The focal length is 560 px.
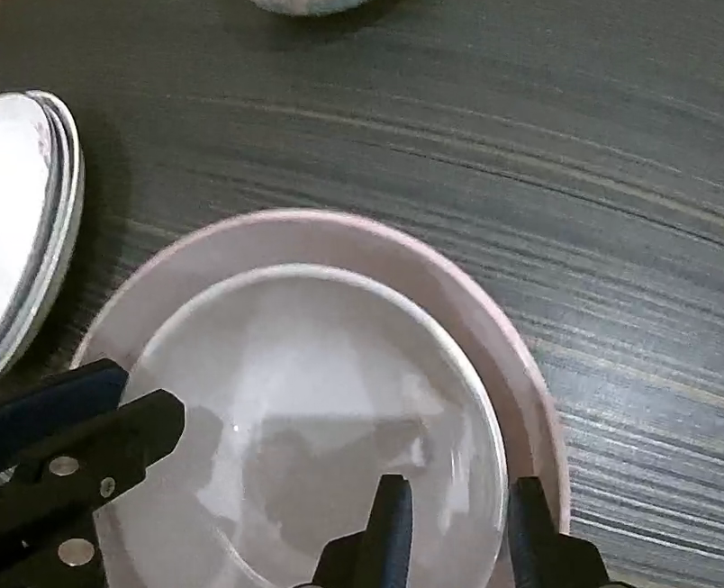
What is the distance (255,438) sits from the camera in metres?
0.156

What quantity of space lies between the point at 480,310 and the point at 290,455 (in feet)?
0.235

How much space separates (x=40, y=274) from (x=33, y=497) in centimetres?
17.4

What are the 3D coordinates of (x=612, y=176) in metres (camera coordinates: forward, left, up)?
(0.212, -0.103, 0.051)

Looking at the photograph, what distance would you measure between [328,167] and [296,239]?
0.377 feet

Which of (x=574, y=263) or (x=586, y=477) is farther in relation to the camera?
(x=574, y=263)

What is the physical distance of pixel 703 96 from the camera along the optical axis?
21.2 cm

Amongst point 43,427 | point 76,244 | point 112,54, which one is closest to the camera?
point 43,427

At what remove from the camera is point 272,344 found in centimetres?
15.1

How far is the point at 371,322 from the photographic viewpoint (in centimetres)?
13.9

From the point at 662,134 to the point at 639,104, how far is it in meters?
0.018

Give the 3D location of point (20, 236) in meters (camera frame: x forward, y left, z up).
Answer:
(0.266, 0.191, 0.036)

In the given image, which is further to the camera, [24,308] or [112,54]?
[112,54]

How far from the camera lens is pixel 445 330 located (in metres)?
0.125

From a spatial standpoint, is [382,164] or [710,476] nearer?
[710,476]

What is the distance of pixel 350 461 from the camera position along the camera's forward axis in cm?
14.9

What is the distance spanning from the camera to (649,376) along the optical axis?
187 mm

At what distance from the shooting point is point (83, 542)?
0.258 feet

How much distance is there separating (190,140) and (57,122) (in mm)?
77

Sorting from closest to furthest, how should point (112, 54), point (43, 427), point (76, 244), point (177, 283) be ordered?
point (43, 427), point (177, 283), point (76, 244), point (112, 54)

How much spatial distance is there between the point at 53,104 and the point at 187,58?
8.1 centimetres

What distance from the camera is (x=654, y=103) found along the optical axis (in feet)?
0.712

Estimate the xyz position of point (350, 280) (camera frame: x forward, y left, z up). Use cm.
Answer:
(13.6, 0.3, 0.3)
